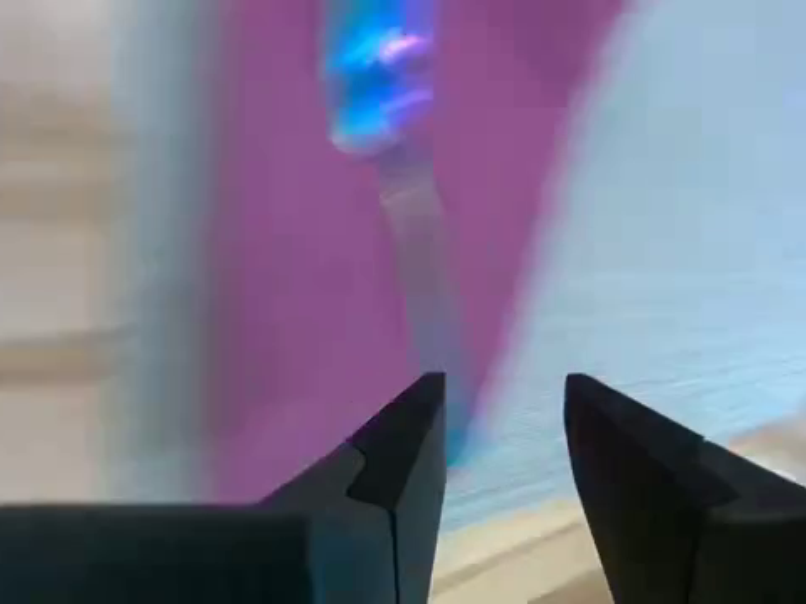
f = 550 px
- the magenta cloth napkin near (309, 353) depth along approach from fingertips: 0.073 meters.
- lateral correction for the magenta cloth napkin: Left.
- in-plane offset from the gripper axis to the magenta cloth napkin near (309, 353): Left: 0.063 meters, then down: 0.023 meters.
